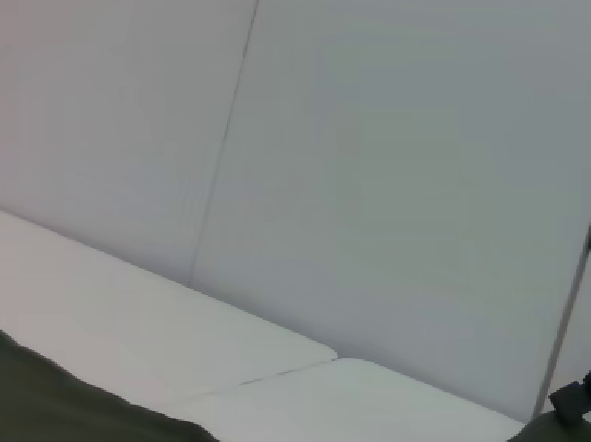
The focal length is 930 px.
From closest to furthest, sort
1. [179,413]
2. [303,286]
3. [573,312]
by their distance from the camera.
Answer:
1. [179,413]
2. [573,312]
3. [303,286]

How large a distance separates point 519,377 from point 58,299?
16.08 inches

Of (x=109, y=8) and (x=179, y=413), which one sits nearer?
(x=179, y=413)

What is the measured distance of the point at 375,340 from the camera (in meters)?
0.889

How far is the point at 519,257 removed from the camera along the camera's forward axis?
0.824 metres

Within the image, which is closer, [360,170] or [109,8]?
[360,170]

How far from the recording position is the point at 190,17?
996 mm

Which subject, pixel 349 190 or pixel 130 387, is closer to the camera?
pixel 130 387

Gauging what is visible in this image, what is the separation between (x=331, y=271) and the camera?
2.999 feet

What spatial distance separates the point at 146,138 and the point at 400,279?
0.332 m

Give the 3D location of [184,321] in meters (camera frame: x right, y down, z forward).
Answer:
(-0.099, 0.091, 0.846)

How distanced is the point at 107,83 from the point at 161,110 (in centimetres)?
7.8

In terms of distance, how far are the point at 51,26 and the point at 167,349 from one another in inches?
19.26

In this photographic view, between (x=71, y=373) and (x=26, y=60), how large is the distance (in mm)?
563

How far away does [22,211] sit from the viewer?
43.33 inches

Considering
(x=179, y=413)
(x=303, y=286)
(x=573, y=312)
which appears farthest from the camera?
(x=303, y=286)

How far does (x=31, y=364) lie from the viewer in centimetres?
63.9

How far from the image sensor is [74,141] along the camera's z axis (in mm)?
1069

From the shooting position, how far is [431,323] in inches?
33.99

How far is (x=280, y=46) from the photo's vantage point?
94.3 centimetres

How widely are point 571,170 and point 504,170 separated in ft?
0.196

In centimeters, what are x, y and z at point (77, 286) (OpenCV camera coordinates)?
(-19.9, 6.0, 87.1)

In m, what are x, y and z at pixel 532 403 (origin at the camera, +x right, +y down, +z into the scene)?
(0.209, 0.161, 0.814)
